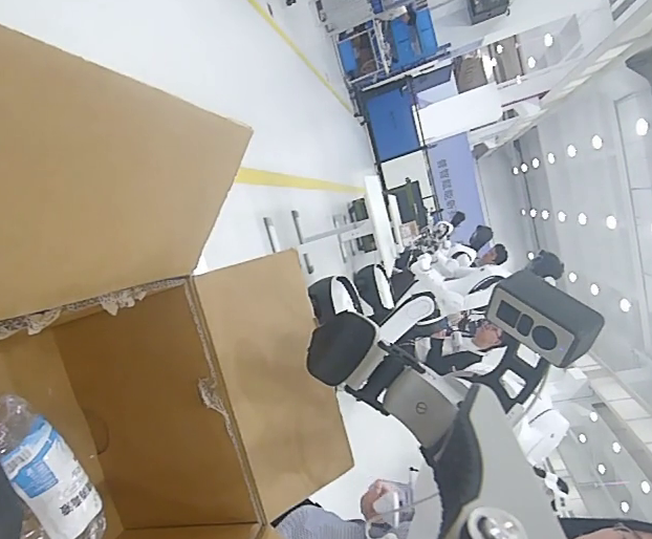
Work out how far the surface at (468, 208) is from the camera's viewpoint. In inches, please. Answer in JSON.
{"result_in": 306.2}
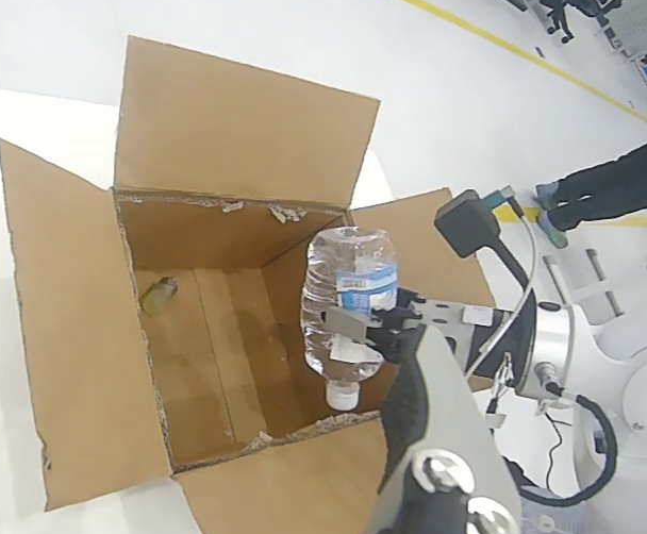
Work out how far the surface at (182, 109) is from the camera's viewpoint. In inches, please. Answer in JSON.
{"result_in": 16.4}
